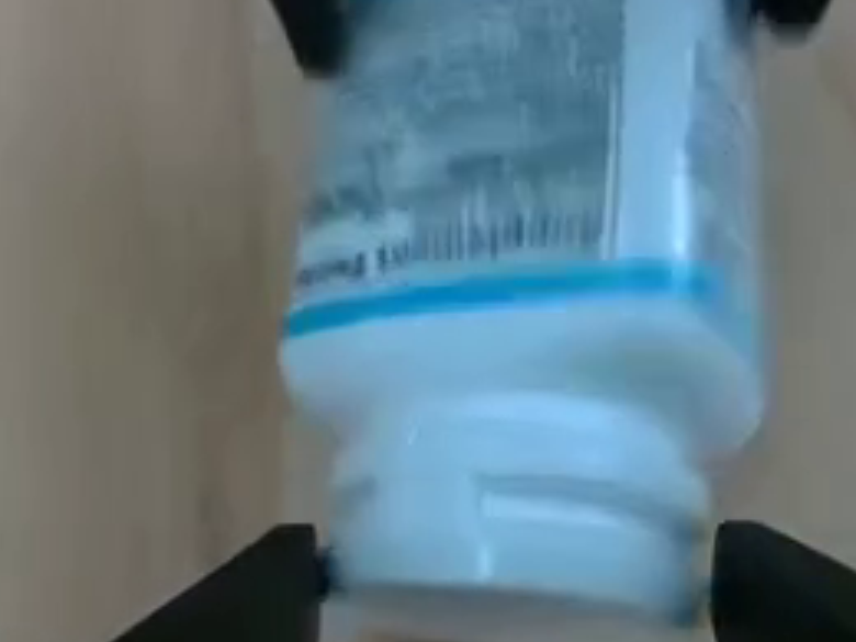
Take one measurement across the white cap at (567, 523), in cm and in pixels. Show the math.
Physical size ≈ 3.5 cm
Endpoints: (334, 523), (702, 523)
Size in pixels = 702 - 334 = 368 px
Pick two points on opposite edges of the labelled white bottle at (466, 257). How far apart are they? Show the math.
Physical size ≈ 4.9 cm
Endpoints: (297, 263), (758, 247)
Size in pixels = sqrt((758 - 297)^2 + (263 - 247)^2) = 461 px
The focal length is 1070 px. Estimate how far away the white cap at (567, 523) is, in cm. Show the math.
Depth = focal length * physical size / size in pixels = 1070 * 3.5 / 368 = 10.2 cm
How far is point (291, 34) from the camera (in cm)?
12.1
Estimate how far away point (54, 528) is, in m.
0.14
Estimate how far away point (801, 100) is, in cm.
16.2
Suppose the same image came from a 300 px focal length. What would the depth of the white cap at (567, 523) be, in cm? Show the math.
Depth = focal length * physical size / size in pixels = 300 * 3.5 / 368 = 2.9 cm
